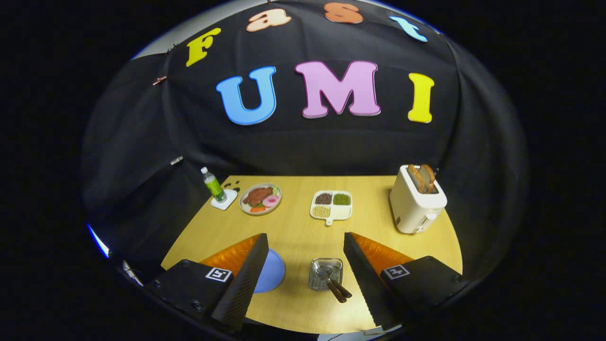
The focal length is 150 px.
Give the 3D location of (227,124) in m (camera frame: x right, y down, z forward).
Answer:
(-0.434, -0.326, 0.726)

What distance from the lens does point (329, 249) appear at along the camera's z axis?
43.3cm

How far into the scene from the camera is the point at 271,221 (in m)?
0.572

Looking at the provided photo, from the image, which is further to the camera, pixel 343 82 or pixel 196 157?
pixel 196 157

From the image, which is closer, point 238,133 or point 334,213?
point 334,213

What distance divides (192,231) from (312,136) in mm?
768

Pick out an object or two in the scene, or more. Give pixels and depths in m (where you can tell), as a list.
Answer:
- wire cutlery holder (325, 274)
- wooden table (293, 227): 0.534 m
- blue plate (271, 272): 0.367 m

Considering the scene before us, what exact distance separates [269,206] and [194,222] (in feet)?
1.320

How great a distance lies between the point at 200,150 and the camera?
0.878 metres

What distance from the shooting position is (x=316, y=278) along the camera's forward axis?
0.314 metres

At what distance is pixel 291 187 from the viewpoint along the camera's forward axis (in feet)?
2.482

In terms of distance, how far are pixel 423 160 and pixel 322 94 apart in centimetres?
66.2

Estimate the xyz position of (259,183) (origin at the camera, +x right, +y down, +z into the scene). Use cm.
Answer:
(-26.2, 4.3, 83.3)

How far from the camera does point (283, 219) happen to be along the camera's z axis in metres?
0.575

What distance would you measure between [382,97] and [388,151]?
307 millimetres

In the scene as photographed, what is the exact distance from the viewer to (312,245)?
45.5 centimetres

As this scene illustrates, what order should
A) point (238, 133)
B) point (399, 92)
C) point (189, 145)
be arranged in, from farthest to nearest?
1. point (189, 145)
2. point (238, 133)
3. point (399, 92)

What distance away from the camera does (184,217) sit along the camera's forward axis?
32.89 inches
